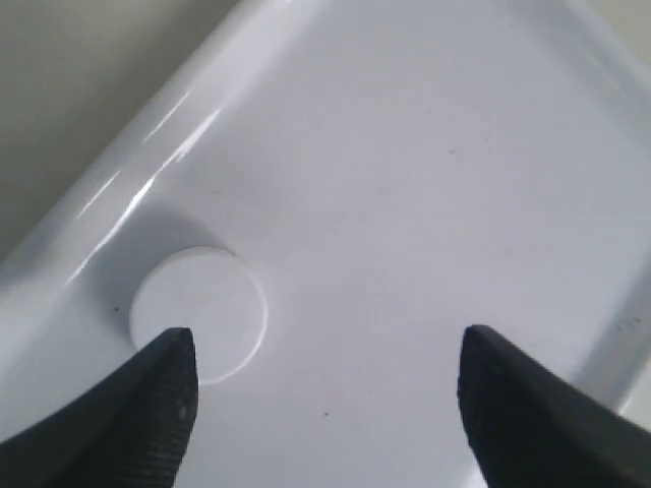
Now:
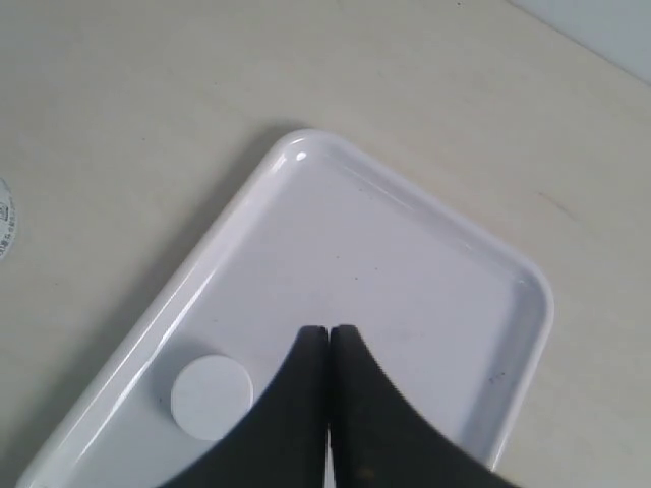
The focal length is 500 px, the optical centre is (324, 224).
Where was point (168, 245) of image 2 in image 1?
[139, 53]
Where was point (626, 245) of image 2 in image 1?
out of view
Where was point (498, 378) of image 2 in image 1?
[630, 327]
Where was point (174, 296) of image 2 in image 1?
[144, 144]
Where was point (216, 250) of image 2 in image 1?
[221, 73]
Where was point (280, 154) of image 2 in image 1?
out of view
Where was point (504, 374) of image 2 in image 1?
[638, 322]
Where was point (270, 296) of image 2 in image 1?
[305, 164]
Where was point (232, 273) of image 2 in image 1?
[246, 119]
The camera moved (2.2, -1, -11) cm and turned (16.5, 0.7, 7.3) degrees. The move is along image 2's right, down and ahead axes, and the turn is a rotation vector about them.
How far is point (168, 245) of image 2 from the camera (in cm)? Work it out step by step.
Match in image 1: (139, 53)
Lens distortion: small
Without the rotation = (139, 53) rotated by (-16.5, -0.7, -7.3) degrees = (130, 226)
Parallax in x = 130 - 168 = -38 px
Pixels from centre = 130 - 324 = -194 px
Depth = (focal length · move right - pixels from centre · move ahead) / parallax = (500 · 2.2 - (-194) · (-11)) / (-38) = (1100 - 2134) / (-38) = -1034 / (-38) = 27.2 cm
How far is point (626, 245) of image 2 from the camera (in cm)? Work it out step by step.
Match in image 1: out of view, so can't triangulate
Estimated depth ≈ 33.8 cm
